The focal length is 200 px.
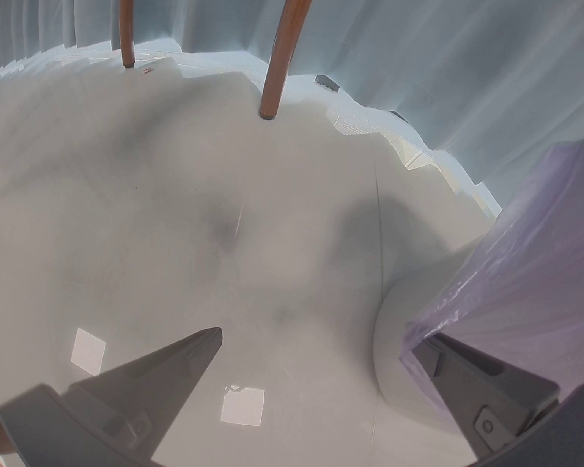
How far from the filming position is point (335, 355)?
163 mm

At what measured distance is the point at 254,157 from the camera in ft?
0.78

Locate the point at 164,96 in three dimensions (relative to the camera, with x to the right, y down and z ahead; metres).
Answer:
(-0.208, -0.215, 0.243)

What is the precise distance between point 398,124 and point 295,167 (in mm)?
425

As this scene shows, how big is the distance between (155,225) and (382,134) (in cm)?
46.0

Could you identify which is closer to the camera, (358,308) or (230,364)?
(230,364)

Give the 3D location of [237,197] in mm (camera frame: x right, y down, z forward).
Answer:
(-59, -38, 206)

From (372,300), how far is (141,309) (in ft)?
0.73

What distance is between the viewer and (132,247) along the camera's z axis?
5.91 inches

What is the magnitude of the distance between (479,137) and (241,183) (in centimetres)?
59.7

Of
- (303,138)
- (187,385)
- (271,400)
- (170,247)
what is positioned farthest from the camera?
(303,138)

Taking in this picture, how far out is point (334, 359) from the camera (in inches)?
6.33

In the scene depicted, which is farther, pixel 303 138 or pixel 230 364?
pixel 303 138

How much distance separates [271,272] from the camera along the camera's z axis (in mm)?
182

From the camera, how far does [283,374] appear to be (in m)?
0.14

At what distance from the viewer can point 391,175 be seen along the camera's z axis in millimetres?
320

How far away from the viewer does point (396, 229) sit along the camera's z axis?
0.854ft

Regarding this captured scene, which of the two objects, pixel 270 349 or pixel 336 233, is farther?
pixel 336 233

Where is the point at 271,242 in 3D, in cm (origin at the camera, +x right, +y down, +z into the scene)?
(-2.1, 0.9, 19.5)

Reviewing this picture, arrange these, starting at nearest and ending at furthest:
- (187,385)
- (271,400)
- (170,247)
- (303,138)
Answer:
(187,385)
(271,400)
(170,247)
(303,138)

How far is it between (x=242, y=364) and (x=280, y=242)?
0.384ft

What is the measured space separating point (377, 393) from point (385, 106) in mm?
520

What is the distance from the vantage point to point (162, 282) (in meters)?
0.15
